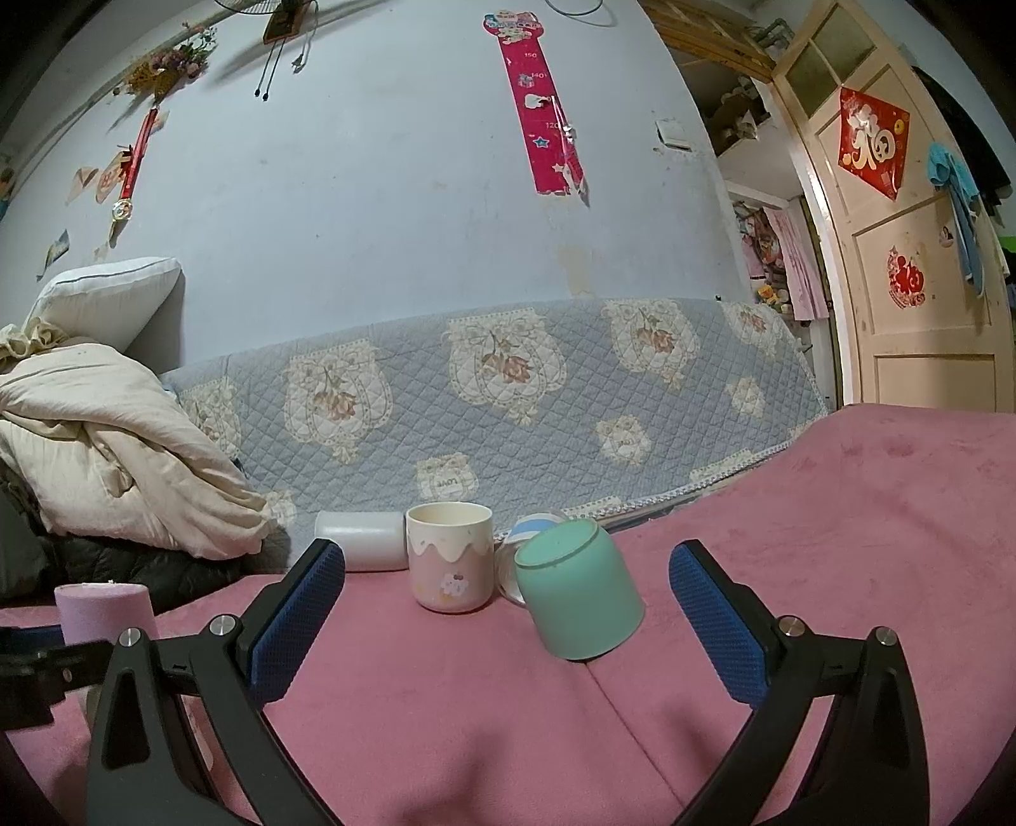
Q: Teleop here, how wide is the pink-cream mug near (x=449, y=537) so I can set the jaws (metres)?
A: Approximately 0.078 metres.
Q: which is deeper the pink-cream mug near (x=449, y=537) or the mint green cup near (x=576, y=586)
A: The pink-cream mug sits farther back.
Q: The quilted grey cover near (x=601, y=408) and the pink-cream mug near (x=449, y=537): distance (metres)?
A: Roughly 0.397 metres in a straight line.
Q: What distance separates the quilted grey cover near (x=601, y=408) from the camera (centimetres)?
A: It's 64.1 centimetres away.
